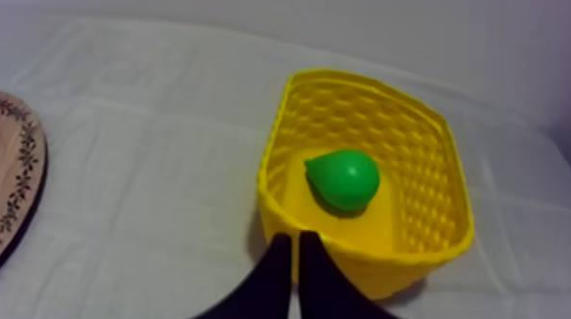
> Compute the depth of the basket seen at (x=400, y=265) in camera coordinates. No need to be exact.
238 mm
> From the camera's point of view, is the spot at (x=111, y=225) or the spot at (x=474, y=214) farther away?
the spot at (x=474, y=214)
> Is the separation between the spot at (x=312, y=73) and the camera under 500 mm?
yep
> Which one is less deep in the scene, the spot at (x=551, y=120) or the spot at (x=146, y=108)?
the spot at (x=146, y=108)
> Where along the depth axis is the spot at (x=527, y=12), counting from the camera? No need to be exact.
520 mm
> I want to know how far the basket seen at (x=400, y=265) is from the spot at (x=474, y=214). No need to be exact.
255 mm
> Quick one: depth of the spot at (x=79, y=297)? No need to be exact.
257 mm
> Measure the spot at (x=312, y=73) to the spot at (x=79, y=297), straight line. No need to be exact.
302 mm
